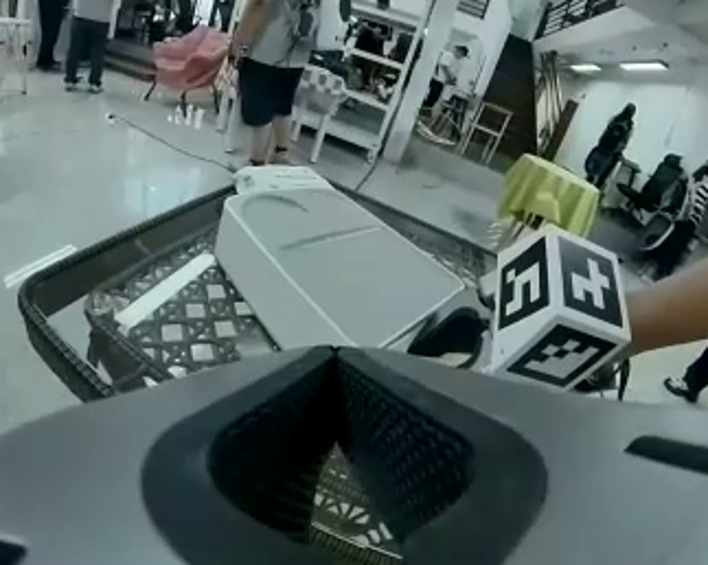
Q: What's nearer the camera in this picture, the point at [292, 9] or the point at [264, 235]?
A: The point at [264, 235].
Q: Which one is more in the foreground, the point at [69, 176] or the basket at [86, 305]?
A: The basket at [86, 305].
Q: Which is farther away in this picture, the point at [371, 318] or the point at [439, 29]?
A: The point at [439, 29].
